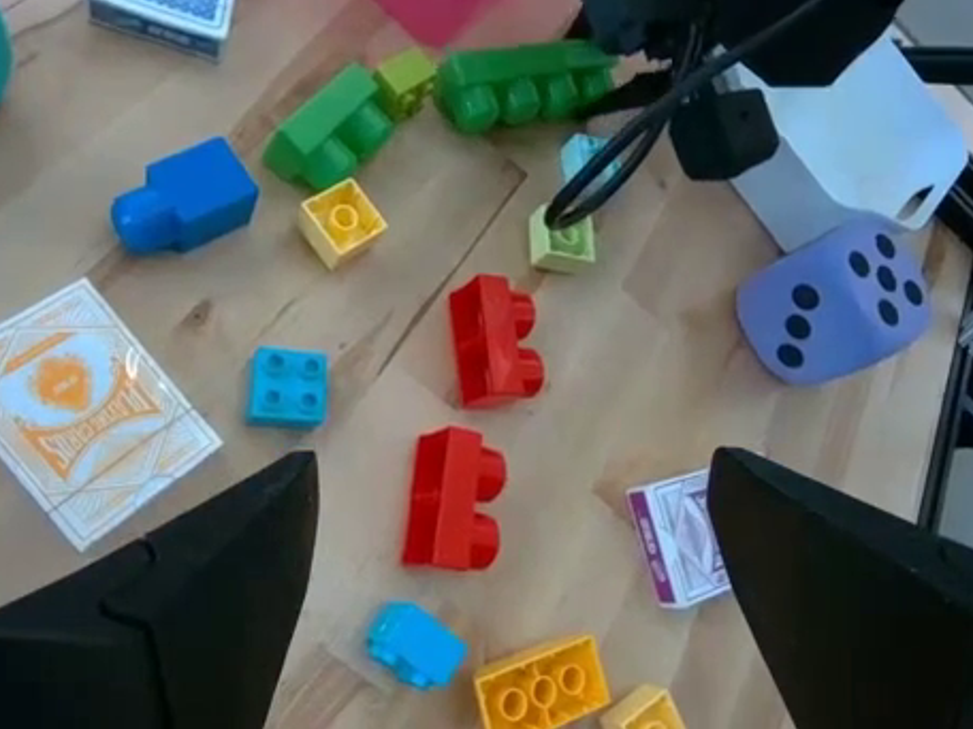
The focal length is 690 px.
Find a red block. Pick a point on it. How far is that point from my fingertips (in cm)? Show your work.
Where the fingertips would meet: at (520, 477), depth ≈ 11.0 cm
Red block: at (457, 467), depth ≈ 31.5 cm
Forward = object depth - fingertip depth = 31.5 - 11.0 = 20.5 cm
Right of the fingertips ≈ -0.9 cm
Down from the fingertips ≈ 3.2 cm
Straight-line distance = √(forward² + right² + down²) = √(20.5² + (-0.9)² + 3.2²) = 20.8 cm
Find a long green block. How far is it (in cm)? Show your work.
Location: (523, 84)
Opposite edges: (522, 47), (530, 121)
Apparent size = √((530 - 522)² + (121 - 47)²) = 74 px
Actual size ≈ 4.3 cm
Distance = focal length × actual size / apparent size = 690 × 4.3 / 74 = 40.1 cm
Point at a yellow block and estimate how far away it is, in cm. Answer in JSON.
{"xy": [543, 687], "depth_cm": 31.7}
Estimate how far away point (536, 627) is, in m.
0.342
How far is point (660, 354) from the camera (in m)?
0.426
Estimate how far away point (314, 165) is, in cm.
34.4
